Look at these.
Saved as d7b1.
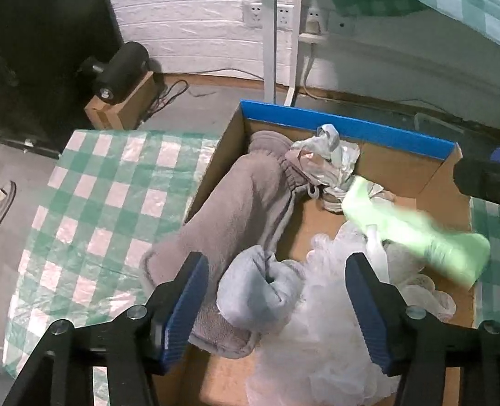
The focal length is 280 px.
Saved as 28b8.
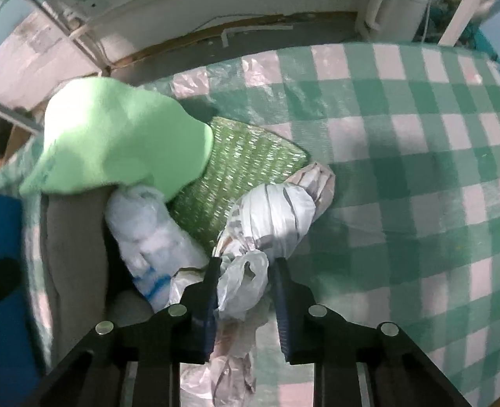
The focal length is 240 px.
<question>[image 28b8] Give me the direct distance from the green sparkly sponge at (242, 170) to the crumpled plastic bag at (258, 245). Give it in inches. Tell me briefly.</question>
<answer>Roughly 2.5 in.</answer>
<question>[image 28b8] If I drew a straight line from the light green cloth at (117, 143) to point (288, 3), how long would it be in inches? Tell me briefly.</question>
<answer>approx 28.7 in</answer>
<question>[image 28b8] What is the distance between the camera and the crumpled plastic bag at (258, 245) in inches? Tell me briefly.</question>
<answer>Roughly 4.6 in from the viewpoint.</answer>
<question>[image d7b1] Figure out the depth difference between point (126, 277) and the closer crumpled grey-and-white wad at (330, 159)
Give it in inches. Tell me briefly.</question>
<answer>Estimated 2.2 in.</answer>
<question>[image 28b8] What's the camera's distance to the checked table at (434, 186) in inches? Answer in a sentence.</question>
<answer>That's 6.2 in.</answer>
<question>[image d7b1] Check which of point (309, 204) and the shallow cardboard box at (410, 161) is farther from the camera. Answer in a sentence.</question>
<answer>I'd go with point (309, 204).</answer>
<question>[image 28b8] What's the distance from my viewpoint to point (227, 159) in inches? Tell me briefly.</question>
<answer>Roughly 6.5 in from the viewpoint.</answer>
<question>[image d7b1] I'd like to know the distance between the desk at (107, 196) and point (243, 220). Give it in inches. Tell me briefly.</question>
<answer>About 9.4 in, straight-line.</answer>
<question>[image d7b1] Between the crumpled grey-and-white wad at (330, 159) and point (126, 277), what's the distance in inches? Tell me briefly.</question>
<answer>Best guess: 10.4 in.</answer>
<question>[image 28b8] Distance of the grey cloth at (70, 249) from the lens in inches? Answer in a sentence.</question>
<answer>It's roughly 3.8 in from the lens.</answer>
